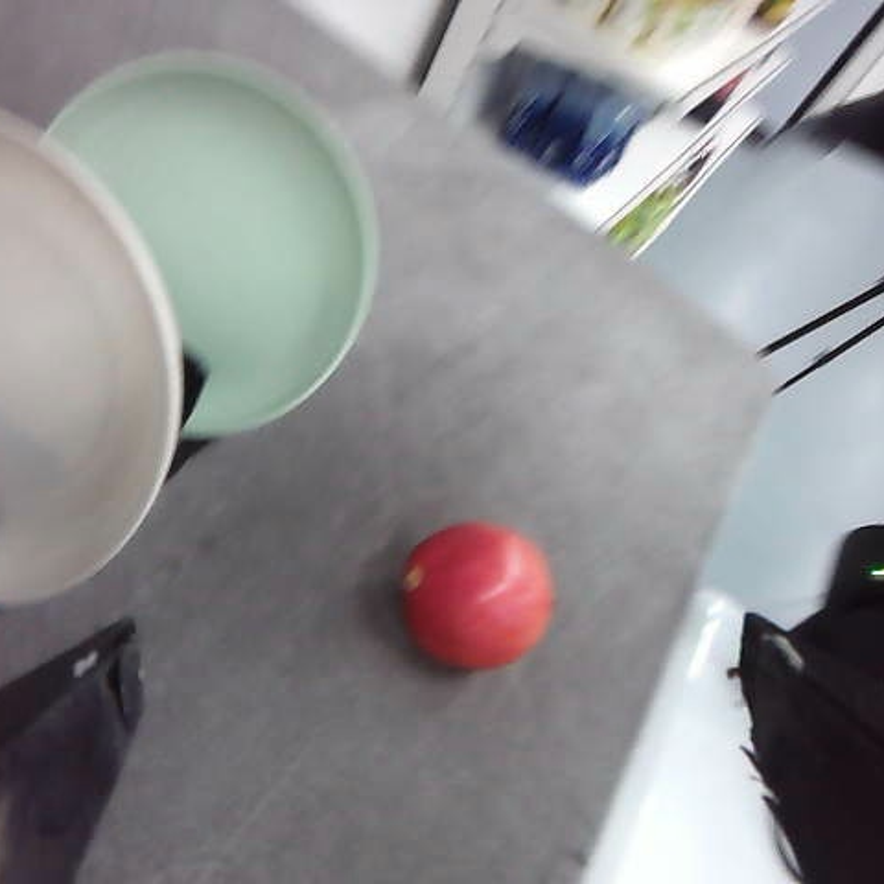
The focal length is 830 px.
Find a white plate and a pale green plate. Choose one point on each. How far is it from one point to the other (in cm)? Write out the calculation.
White plate: pixel (6, 341), depth: about 36.7 cm
Pale green plate: pixel (244, 192), depth: about 46.8 cm
Offset across the image: about 12.4 cm
Depth offset = 46.8 - 36.7 = 10.1 cm
Total distance = sqrt(offset across the image^2 + depth offset^2) = sqrt(12.4^2 + 10.1^2) = 16.0 cm
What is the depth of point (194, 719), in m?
0.391
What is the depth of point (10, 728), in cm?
9.1
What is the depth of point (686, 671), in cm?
55.4
